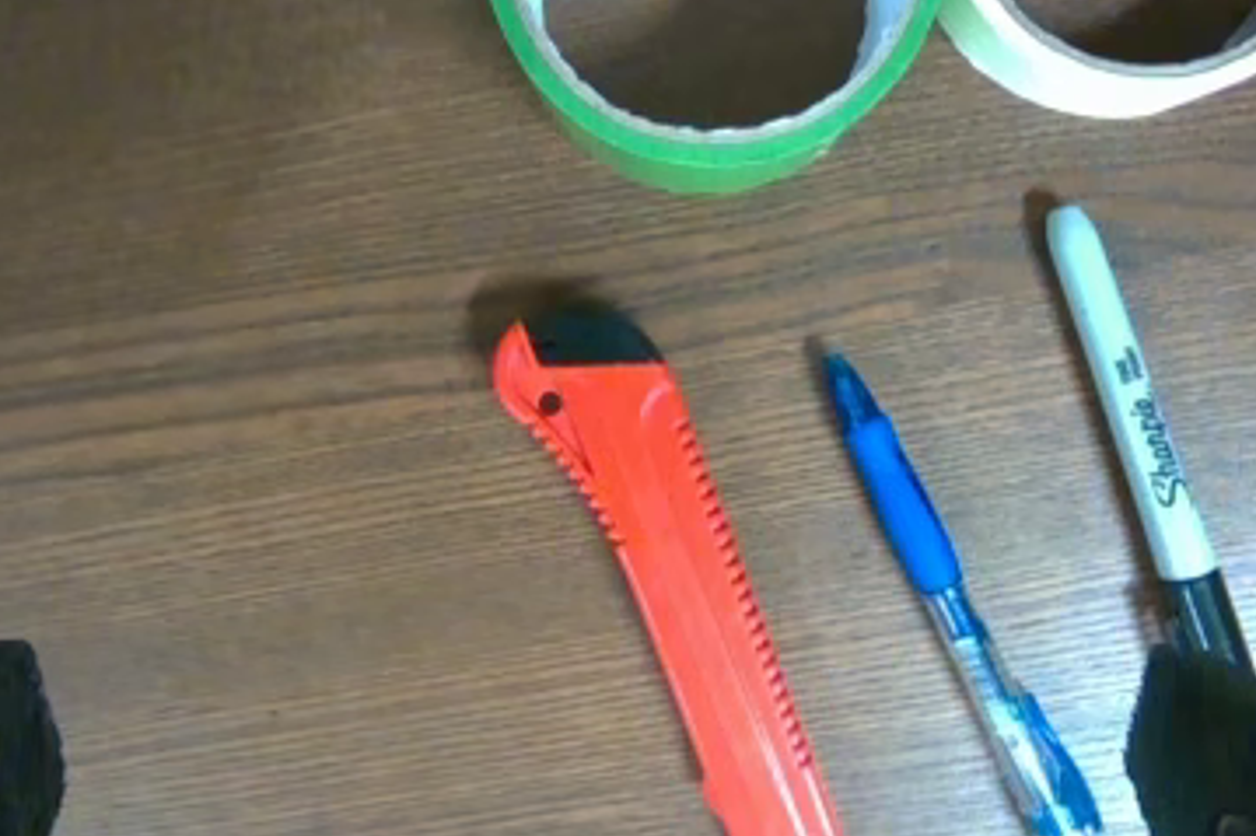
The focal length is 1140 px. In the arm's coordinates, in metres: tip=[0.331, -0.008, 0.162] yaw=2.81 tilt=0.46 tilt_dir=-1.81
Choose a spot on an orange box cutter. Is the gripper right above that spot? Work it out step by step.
Orange box cutter: at (586, 379)
Spot straight below the gripper: (635, 470)
Offset right in the image: about -0.011 m
Offset up in the image: about 0.020 m
Image right, in the arm's axes = (cos(yaw), sin(yaw)) = (cos(2.81), sin(2.81)) = (-0.946, 0.326)
Image up, in the arm's axes = (-sin(yaw), cos(yaw)) = (-0.326, -0.946)
Move = offset right * image right + offset up * image up = -0.011 * (-0.946, 0.326) + 0.020 * (-0.326, -0.946) = (0.004, -0.023) m
Target = tip + move = (0.331, -0.008) + (0.004, -0.023) = (0.335, -0.031) m
Distance to move = sqrt(0.004^2 + (-0.023)^2) = 0.023 m
Lined up (within 0.02 m)? 0.023 >= 0.02, so no
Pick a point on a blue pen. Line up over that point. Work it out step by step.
Blue pen: at (1044, 781)
Spot straight below the gripper: (635, 470)
Offset right in the image: about 0.093 m
Offset up in the image: about -0.070 m
Image right, in the arm's axes = (cos(yaw), sin(yaw)) = (cos(2.81), sin(2.81)) = (-0.946, 0.326)
Image up, in the arm's axes = (-sin(yaw), cos(yaw)) = (-0.326, -0.946)
Move = offset right * image right + offset up * image up = 0.093 * (-0.946, 0.326) + (-0.070) * (-0.326, -0.946) = (-0.065, 0.097) m
Target = tip + move = (0.331, -0.008) + (-0.065, 0.097) = (0.266, 0.089) m
Distance to move = sqrt((-0.065)^2 + 0.097^2) = 0.117 m
Lined up already (within 0.02 m)? 0.117 >= 0.02, so no
